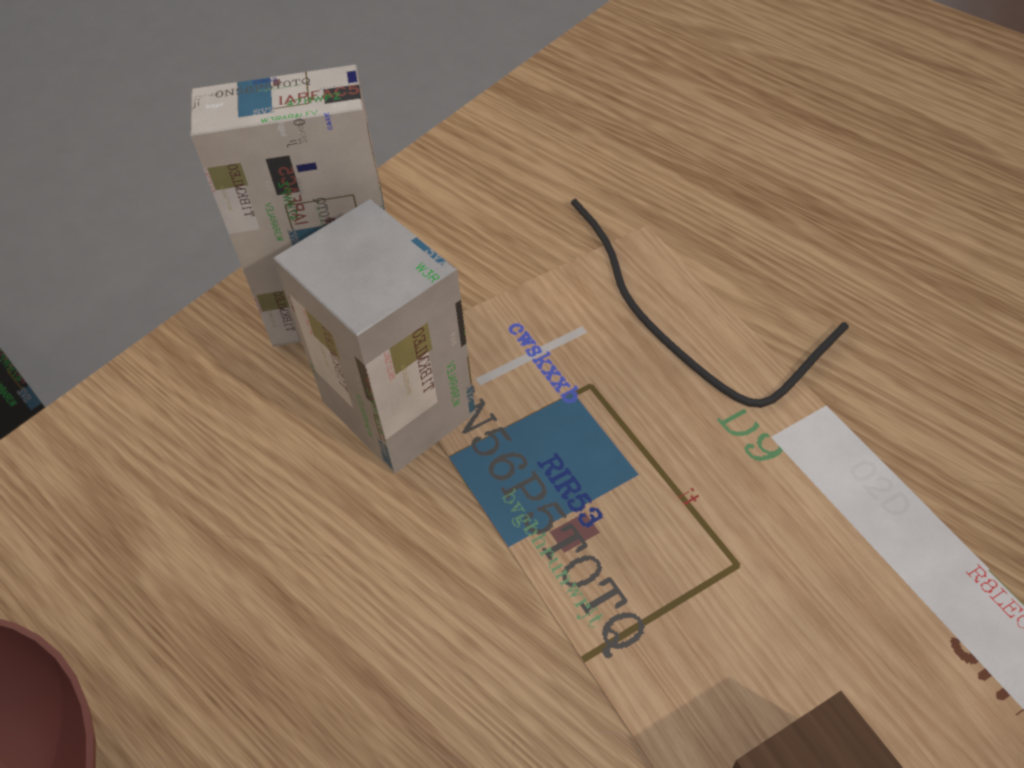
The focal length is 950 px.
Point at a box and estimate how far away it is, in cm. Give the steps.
Location: (283, 169)
Edge pixels: (224, 220), (380, 188)
Size in the image = √((380 − 224)² + (220 − 188)²) = 159 px
Real size ≈ 8.8 cm
Depth = focal length × real size / size in the image = 950 × 8.8 / 159 = 52.6 cm
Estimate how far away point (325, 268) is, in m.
0.480
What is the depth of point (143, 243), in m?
2.037
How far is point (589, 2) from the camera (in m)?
2.511
